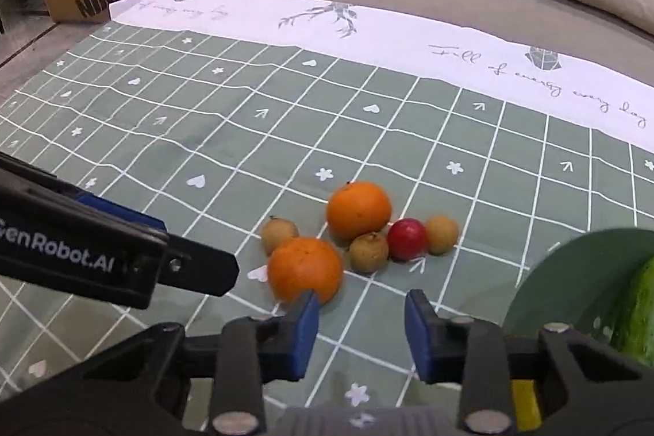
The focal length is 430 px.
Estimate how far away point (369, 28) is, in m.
0.52
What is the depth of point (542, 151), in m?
0.37
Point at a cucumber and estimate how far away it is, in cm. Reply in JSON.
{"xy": [645, 311], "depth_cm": 19.6}
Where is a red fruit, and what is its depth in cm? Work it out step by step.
Location: (406, 239)
Opposite edges: (402, 219), (412, 258)
Size in pixels = √((412 - 402)² + (258 - 219)²) = 40 px
Actual size ≈ 2.7 cm
Depth = focal length · actual size / size in pixels = 430 · 2.7 / 40 = 29.0 cm
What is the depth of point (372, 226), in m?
0.28
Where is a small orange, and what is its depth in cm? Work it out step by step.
Location: (300, 265)
Opposite edges: (267, 268), (342, 272)
Size in pixels = √((342 - 267)² + (272 - 268)²) = 75 px
Actual size ≈ 4.6 cm
Depth = focal length · actual size / size in pixels = 430 · 4.6 / 75 = 26.4 cm
